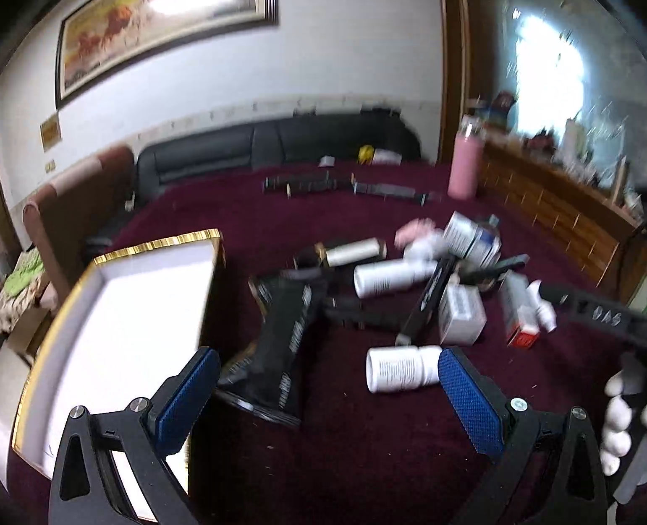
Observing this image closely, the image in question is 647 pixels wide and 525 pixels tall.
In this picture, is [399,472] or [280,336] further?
[280,336]

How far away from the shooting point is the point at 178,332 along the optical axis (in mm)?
239

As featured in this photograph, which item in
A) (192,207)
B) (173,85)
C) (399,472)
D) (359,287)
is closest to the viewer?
(399,472)

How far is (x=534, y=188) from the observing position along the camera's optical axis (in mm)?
756

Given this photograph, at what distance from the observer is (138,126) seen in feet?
4.08

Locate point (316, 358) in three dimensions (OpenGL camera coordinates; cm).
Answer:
(-0.6, -8.5, -21.8)

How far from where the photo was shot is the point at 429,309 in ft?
0.76

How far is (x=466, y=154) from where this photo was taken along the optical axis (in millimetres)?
454

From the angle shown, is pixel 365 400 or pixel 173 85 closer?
pixel 365 400

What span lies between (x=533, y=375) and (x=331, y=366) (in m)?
0.20

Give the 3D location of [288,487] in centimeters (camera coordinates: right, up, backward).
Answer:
(-2.5, -15.4, -12.5)

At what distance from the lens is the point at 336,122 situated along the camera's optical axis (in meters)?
1.37

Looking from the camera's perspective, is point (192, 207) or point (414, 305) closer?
point (414, 305)

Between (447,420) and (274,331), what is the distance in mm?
158

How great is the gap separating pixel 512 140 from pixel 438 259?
112.1cm

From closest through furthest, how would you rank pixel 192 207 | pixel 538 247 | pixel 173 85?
pixel 538 247 → pixel 192 207 → pixel 173 85

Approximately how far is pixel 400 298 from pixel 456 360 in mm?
182

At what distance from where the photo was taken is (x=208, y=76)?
3.908ft

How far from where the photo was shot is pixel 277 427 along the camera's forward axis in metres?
0.17

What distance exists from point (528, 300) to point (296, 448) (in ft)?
0.90

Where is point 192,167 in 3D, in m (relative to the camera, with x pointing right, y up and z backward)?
(-0.764, 0.568, -1.301)

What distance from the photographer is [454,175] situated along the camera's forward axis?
0.51 meters

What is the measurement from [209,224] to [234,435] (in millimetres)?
383
